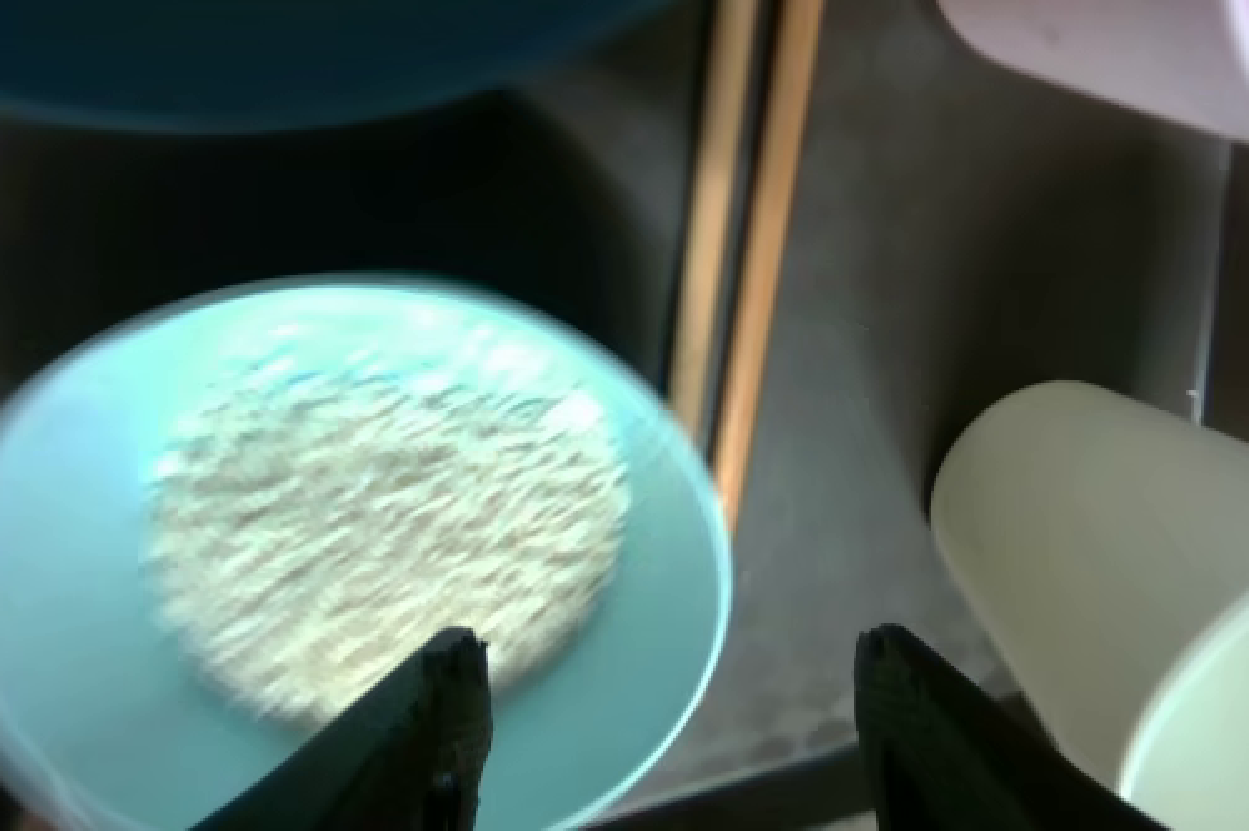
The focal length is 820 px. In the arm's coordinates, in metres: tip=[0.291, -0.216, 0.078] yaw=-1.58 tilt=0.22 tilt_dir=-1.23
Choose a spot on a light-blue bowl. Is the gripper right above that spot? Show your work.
Light-blue bowl: at (111, 739)
Where the gripper would land: (583, 418)
Error right in the image ≈ -0.092 m
Error up in the image ≈ -0.053 m
Image right, in the arm's axes = (cos(yaw), sin(yaw)) = (cos(-1.58), sin(-1.58)) = (-0.009, -1.000)
Image up, in the arm's axes = (-sin(yaw), cos(yaw)) = (1.000, -0.009)
Move = error right × image right + error up × image up = -0.092 × (-0.009, -1.000) + (-0.053) × (1.000, -0.009) = (-0.052, 0.092) m
Target = tip + move = (0.291, -0.216) + (-0.052, 0.092) = (0.239, -0.124) m
Distance to move = √((-0.052)² + 0.092²) = 0.106 m
Lined up (within 0.02 m)? 0.106 ≥ 0.02, so no
